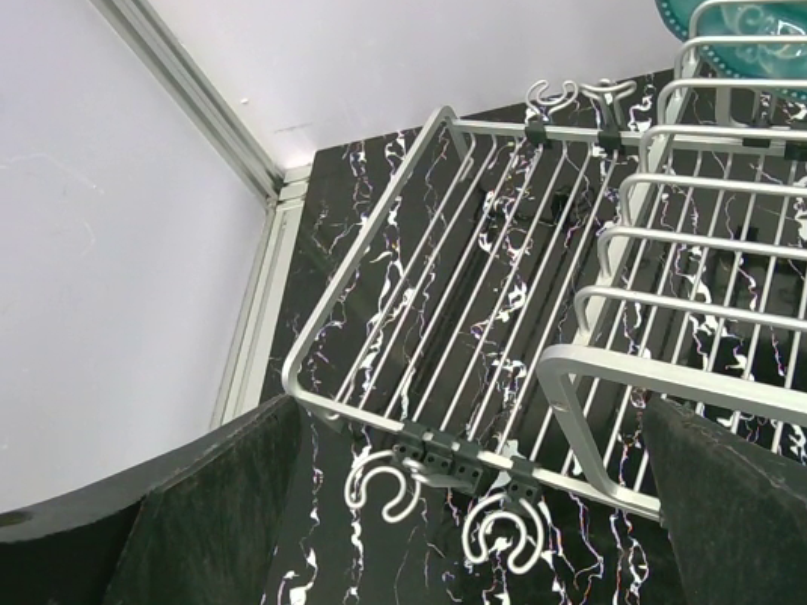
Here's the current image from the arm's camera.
the teal plate near (756, 20) left or right of hand = right
